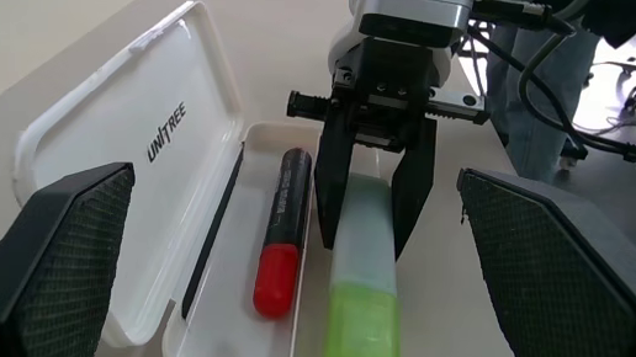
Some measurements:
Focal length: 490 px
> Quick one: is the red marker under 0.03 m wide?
Yep.
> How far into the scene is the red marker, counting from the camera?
0.217 m.
